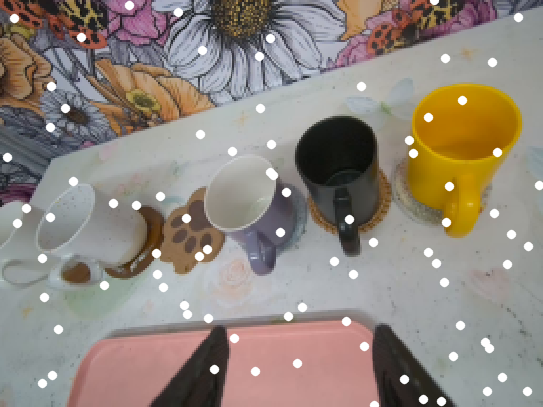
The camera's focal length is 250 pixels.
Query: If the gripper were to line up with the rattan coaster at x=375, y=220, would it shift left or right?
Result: Right.
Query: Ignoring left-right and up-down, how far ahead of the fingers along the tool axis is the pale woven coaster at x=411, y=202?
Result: About 19.8 cm.
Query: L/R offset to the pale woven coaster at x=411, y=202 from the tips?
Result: Right by 13.5 cm.
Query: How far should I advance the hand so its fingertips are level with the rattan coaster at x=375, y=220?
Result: About 19.6 cm.
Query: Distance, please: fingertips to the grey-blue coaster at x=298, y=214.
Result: About 24.3 cm.
